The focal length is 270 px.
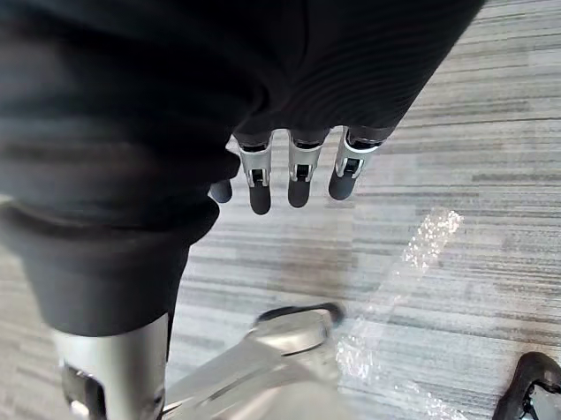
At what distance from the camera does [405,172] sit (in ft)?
1.836

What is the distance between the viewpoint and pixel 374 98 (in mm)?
86

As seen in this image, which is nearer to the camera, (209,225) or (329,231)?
(209,225)

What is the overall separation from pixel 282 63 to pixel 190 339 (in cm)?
69.9

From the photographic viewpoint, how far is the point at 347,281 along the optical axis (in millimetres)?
554

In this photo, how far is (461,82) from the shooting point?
563 mm

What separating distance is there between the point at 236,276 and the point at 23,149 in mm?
602

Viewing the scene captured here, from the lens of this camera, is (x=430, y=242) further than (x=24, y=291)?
No

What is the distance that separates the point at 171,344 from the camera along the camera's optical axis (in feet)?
2.103

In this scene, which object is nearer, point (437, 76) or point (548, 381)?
point (548, 381)

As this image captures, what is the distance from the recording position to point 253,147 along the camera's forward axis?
13.2 centimetres

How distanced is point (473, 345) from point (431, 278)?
13.4 centimetres

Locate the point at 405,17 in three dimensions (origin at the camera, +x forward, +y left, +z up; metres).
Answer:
(0.062, -0.028, 0.043)

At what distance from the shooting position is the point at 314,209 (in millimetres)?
598

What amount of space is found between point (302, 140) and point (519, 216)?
554mm

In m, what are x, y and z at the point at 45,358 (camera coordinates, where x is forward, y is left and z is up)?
(0.731, 0.678, -0.430)

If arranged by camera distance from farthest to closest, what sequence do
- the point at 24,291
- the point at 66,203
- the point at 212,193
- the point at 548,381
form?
the point at 24,291 > the point at 548,381 > the point at 212,193 > the point at 66,203

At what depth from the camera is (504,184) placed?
51.1 centimetres

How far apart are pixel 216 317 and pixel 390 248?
0.420 metres

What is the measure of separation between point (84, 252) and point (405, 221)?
57.0cm

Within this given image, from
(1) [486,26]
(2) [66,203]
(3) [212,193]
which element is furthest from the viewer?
(1) [486,26]

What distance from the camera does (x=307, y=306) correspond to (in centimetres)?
56.4

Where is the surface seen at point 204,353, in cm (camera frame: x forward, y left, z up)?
(61.4, 17.9, -33.8)
